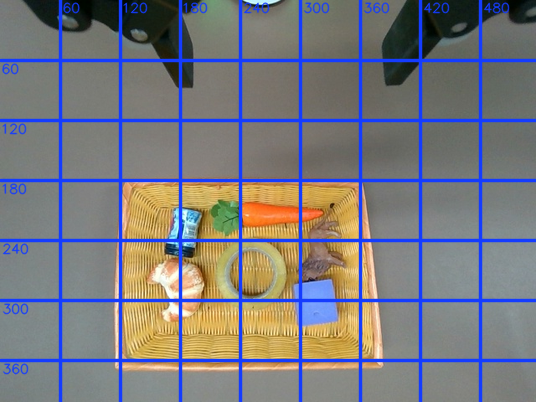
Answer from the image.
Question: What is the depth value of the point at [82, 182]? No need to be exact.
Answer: 565 millimetres

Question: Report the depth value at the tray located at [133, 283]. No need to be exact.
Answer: 507 millimetres

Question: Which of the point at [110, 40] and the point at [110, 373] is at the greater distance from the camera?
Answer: the point at [110, 40]

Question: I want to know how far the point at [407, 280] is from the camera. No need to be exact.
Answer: 545 millimetres

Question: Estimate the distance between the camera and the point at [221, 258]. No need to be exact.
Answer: 532 millimetres

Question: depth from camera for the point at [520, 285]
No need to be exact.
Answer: 546 millimetres

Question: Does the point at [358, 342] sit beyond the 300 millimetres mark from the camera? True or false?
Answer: true

